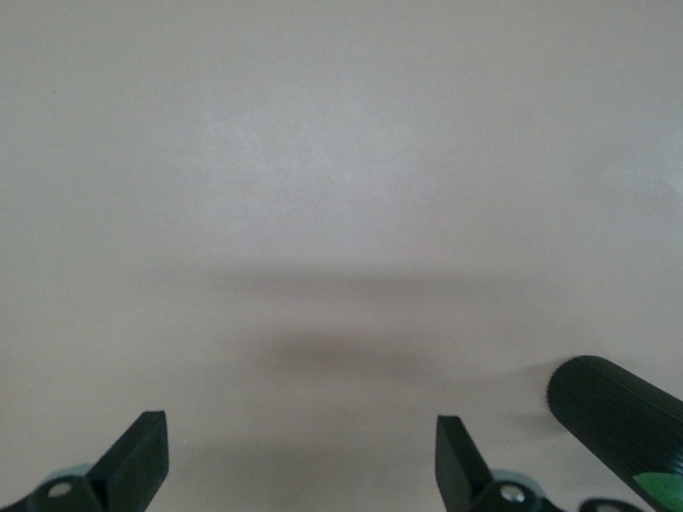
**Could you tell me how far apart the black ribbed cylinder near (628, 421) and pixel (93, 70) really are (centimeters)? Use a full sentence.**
As the crow flies, the black ribbed cylinder near (628, 421) to pixel (93, 70) is 64.4 centimeters.

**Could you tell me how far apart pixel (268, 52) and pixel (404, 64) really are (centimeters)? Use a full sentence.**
As the crow flies, pixel (268, 52) to pixel (404, 64) is 14.9 centimeters.

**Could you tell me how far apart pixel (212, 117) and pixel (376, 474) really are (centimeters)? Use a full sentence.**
As the crow flies, pixel (212, 117) to pixel (376, 474) is 46.0 centimeters.

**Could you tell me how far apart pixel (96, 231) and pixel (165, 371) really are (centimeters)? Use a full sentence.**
As the crow flies, pixel (96, 231) to pixel (165, 371) is 17.6 centimeters.

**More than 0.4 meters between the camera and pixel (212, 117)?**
Yes.

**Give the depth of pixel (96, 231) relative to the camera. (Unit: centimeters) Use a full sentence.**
From the lens, pixel (96, 231) is about 50.3 centimeters away.

